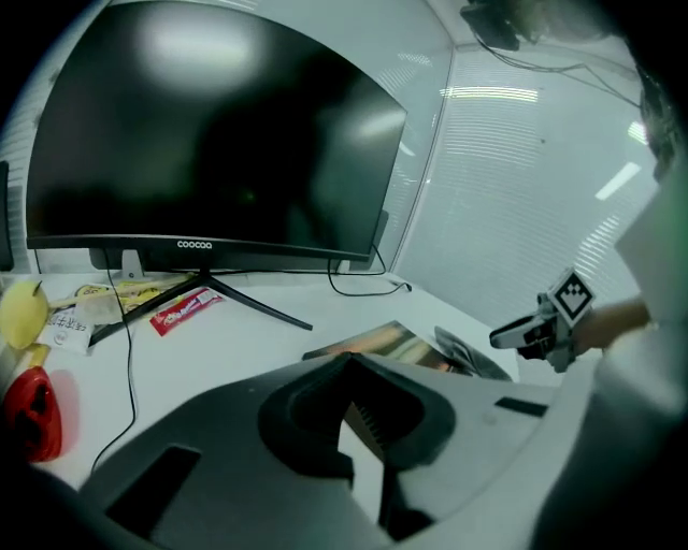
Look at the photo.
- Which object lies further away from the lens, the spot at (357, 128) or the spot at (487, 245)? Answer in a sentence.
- The spot at (487, 245) is more distant.
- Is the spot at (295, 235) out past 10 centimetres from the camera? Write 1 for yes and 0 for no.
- 1
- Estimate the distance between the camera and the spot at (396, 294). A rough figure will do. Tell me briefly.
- About 53 centimetres.
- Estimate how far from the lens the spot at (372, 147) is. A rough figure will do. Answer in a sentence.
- The camera is 25 centimetres from the spot at (372, 147).
